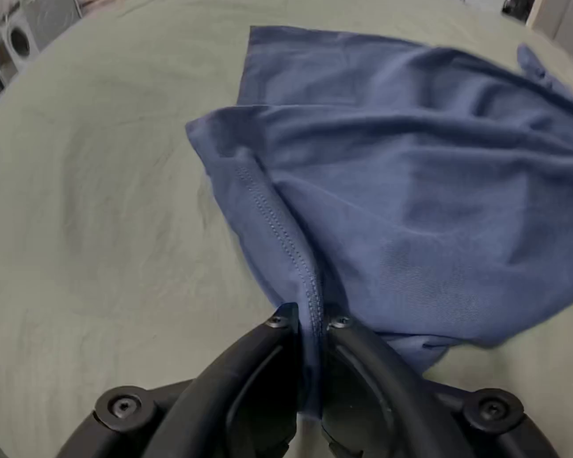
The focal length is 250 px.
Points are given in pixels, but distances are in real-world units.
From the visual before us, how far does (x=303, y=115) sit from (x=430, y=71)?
0.144 m

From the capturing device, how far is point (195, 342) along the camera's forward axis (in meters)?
0.103

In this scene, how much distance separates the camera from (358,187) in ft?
0.431

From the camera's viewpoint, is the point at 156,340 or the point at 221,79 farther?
the point at 221,79

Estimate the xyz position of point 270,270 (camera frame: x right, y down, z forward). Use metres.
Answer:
(-0.007, 0.018, 0.112)

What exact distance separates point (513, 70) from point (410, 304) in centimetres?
42.2

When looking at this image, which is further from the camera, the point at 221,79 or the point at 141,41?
the point at 141,41

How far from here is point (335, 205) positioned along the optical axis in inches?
4.99

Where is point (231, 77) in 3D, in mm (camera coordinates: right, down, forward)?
(-50, -127, 185)

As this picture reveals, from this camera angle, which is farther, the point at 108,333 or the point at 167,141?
the point at 167,141

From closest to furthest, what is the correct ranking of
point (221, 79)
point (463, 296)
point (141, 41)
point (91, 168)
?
point (463, 296)
point (91, 168)
point (221, 79)
point (141, 41)

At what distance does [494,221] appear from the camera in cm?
11.4

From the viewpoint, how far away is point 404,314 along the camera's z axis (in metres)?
0.104

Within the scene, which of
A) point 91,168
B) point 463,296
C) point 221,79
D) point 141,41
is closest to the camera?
point 463,296

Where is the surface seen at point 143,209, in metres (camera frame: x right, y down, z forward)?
(-0.083, -0.009, 0.132)

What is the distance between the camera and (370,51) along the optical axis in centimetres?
18.6

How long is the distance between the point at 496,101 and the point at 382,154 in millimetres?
173

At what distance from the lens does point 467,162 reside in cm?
12.7

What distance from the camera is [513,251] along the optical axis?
0.341 ft

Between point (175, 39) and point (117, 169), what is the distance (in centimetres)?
21.9

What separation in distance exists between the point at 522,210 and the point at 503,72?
226 millimetres

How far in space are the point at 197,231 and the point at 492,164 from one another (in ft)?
0.617

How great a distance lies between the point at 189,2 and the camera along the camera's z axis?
13.09 inches
